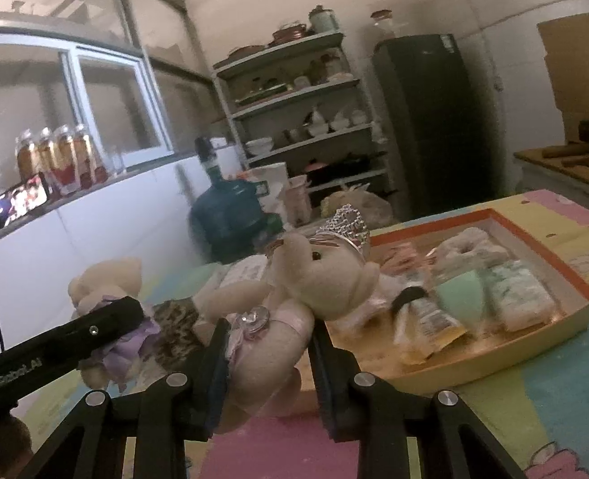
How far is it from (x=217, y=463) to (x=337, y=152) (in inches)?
84.19

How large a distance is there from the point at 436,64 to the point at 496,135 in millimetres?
669

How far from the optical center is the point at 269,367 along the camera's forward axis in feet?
0.29

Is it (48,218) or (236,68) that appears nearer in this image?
(48,218)

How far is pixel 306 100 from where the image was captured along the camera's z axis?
2001mm

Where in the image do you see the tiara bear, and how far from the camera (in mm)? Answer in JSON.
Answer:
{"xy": [302, 289], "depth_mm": 106}

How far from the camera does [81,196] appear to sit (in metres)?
0.52

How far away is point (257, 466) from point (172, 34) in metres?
2.65

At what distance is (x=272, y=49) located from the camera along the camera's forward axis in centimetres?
162.4

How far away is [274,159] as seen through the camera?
82.23 inches

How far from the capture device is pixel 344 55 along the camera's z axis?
1845 mm

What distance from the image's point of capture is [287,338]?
0.09m

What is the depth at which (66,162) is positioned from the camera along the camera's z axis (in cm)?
46.8

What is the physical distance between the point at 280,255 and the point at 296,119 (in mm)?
2177

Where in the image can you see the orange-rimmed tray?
[550, 262]

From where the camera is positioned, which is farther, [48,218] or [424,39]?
[424,39]

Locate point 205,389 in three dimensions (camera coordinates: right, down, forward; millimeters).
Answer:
(-25, 43, 68)

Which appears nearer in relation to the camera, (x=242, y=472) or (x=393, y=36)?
(x=242, y=472)

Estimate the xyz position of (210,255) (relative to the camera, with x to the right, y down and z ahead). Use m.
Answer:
(-0.349, 0.064, 1.120)
